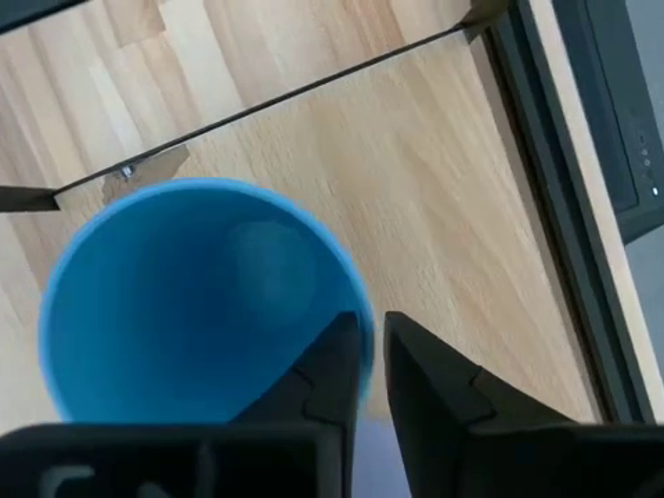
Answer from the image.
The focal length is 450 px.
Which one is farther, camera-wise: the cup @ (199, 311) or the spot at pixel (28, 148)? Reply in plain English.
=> Farther: the spot at pixel (28, 148)
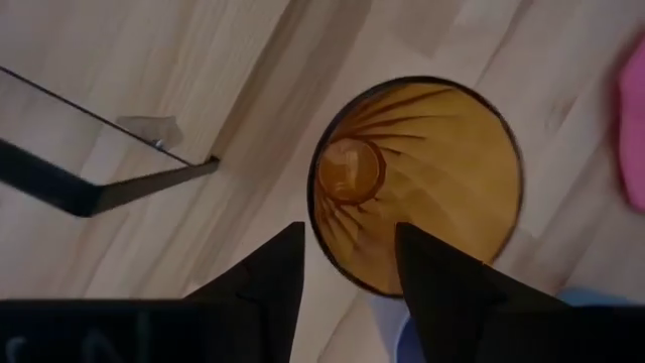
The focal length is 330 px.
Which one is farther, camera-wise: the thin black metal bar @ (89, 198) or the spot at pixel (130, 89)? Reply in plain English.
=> Farther: the spot at pixel (130, 89)
